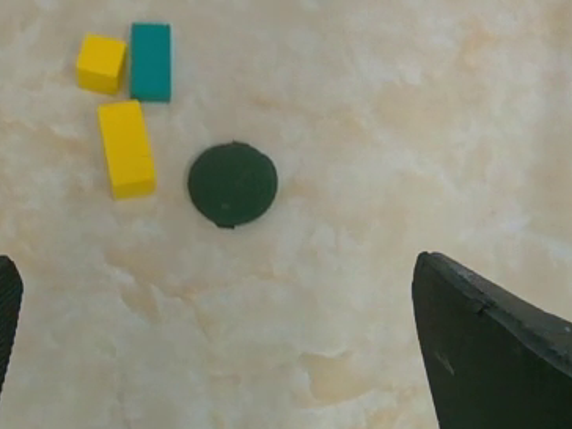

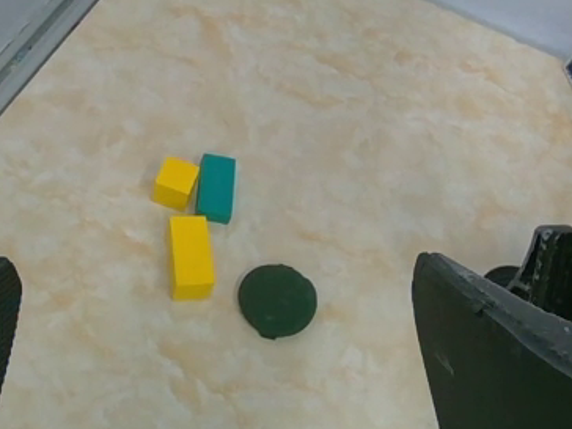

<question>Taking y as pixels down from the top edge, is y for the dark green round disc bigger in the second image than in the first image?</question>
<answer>yes</answer>
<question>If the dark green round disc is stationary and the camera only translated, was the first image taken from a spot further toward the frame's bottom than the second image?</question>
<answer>yes</answer>
